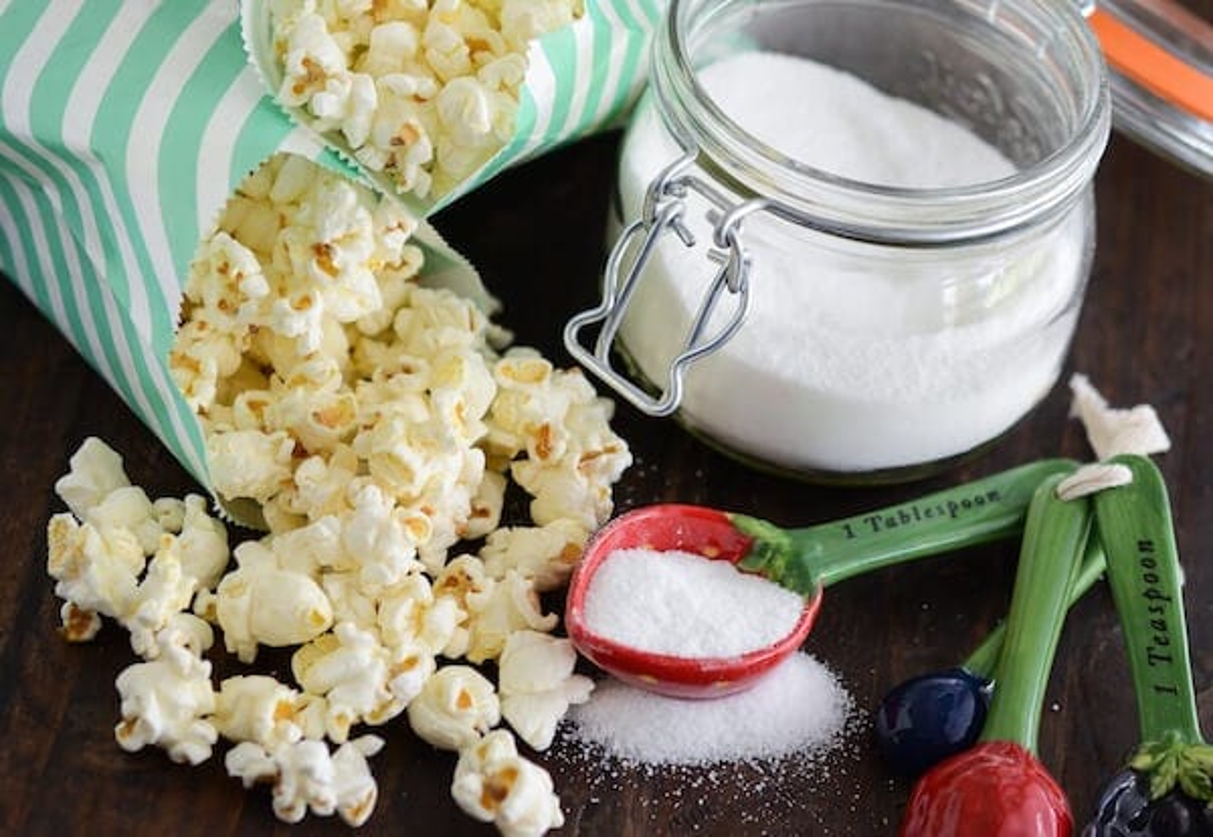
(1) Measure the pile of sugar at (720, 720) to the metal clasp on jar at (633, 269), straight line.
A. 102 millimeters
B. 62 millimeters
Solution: A. 102 millimeters
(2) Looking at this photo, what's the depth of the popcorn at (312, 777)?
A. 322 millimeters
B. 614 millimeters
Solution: B. 614 millimeters
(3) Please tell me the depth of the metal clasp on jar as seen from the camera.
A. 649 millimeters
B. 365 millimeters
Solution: A. 649 millimeters
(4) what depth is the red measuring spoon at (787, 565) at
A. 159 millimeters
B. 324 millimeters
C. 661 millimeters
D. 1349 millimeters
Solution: C. 661 millimeters
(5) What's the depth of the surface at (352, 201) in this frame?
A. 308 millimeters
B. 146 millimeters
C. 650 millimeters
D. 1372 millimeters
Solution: C. 650 millimeters
